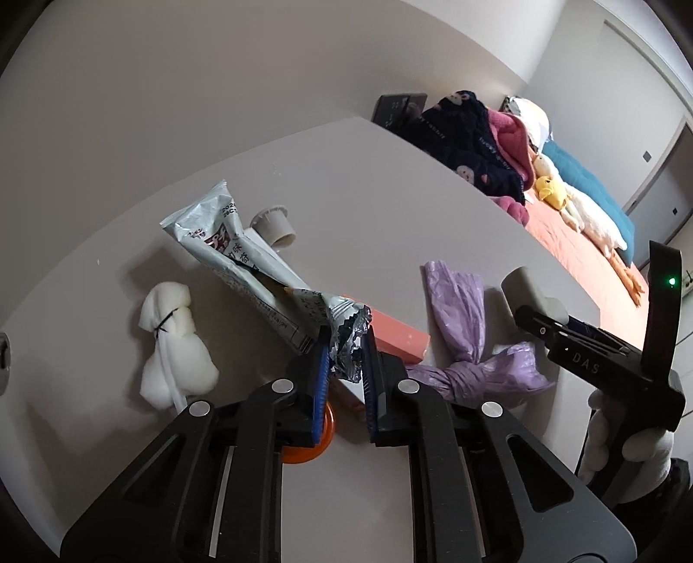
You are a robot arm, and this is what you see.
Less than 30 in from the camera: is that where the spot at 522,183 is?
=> yes
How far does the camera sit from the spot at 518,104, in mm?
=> 1152 mm
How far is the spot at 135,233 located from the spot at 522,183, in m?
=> 0.588 m
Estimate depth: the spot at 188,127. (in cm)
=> 18.8 cm
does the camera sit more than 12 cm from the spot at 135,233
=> yes
